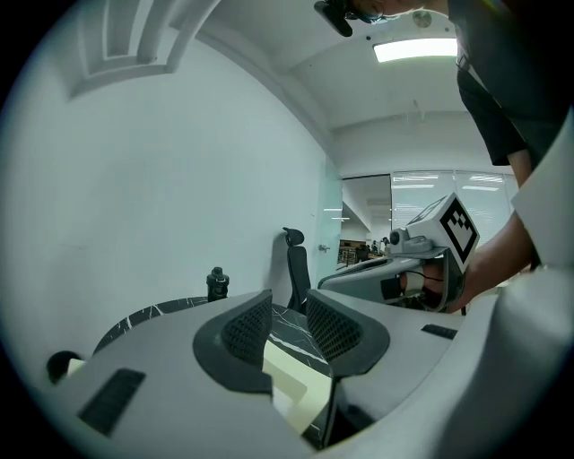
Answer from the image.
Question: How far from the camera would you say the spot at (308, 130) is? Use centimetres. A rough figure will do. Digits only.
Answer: 177

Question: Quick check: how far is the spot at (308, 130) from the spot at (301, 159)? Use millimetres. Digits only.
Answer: 632

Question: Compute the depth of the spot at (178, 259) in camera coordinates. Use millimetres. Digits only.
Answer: 643

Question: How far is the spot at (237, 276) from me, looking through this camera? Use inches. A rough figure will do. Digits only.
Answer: 38

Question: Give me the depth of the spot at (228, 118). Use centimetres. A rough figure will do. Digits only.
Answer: 81

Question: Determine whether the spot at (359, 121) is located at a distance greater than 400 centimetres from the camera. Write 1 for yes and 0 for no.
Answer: 0

